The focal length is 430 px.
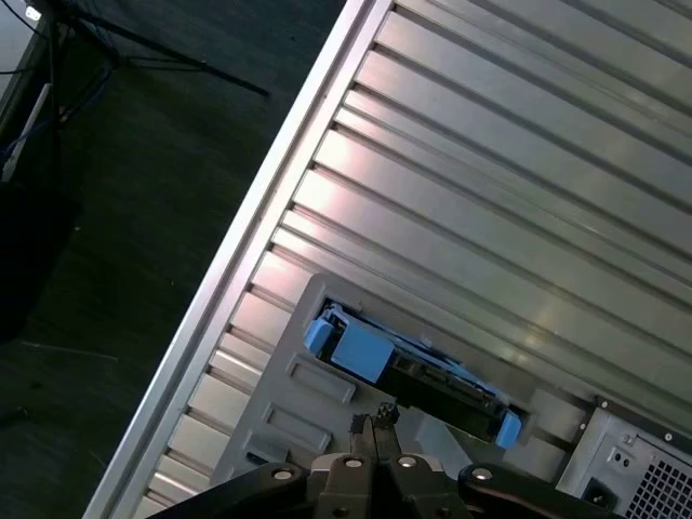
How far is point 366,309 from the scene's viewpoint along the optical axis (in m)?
0.36

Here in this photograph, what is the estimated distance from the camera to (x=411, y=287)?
0.37 metres

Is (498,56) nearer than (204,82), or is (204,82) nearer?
(498,56)

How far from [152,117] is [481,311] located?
113.7 cm

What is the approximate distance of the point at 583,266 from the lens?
37.7 cm

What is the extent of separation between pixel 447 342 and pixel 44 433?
1.26 m

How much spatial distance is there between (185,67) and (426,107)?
1.04 m

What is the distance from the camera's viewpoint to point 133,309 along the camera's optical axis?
3.818ft

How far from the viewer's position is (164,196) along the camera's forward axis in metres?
1.18

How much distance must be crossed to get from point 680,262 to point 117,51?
1250 millimetres

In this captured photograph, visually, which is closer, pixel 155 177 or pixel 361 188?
pixel 361 188

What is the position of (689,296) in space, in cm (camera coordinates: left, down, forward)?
(-30.7, 2.9, 37.9)

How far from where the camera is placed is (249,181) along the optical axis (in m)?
1.17

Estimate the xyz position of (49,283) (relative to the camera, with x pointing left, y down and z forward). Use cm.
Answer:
(81.6, 5.4, 116.3)

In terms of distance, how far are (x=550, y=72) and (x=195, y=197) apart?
3.276 ft

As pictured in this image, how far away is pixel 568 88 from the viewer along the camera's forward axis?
1.236 ft

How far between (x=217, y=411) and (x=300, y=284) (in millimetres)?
130

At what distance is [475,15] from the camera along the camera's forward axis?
1.233ft

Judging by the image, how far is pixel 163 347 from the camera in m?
1.16

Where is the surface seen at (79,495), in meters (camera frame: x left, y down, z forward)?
(0.728, 0.631, 1.153)
